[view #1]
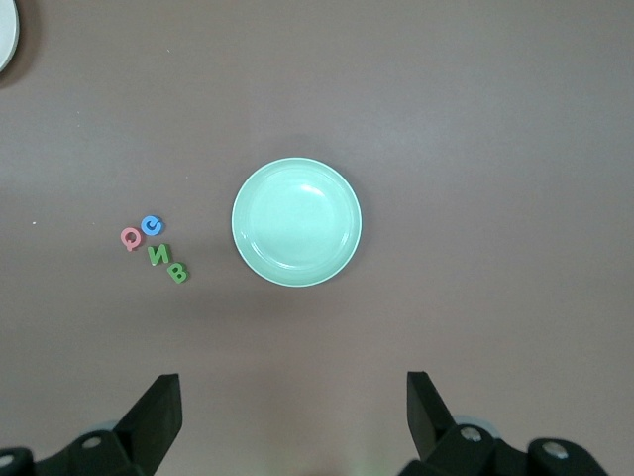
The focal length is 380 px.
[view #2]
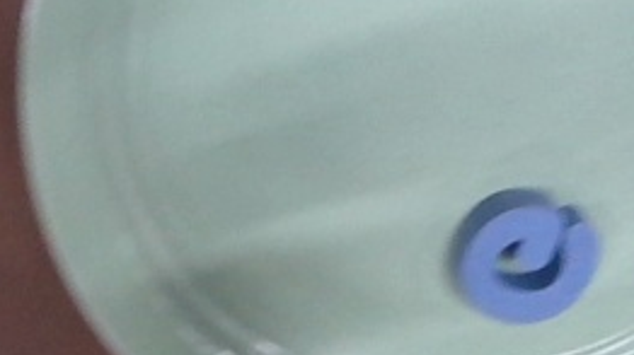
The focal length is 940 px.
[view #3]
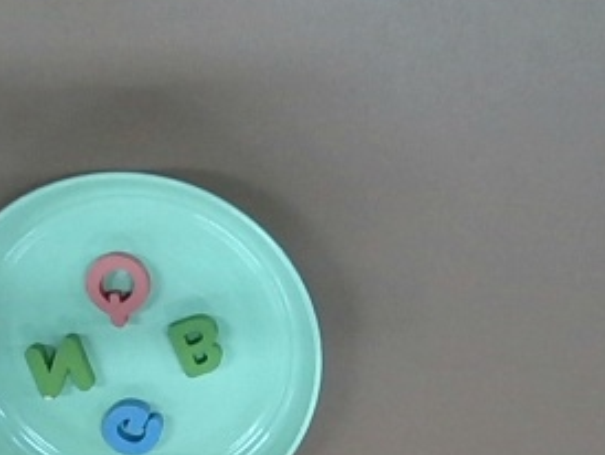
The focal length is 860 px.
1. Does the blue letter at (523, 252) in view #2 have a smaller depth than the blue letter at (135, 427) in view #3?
yes
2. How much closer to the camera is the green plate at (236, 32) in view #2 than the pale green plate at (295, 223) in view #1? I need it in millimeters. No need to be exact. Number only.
406
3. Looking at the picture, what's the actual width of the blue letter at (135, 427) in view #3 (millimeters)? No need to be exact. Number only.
32
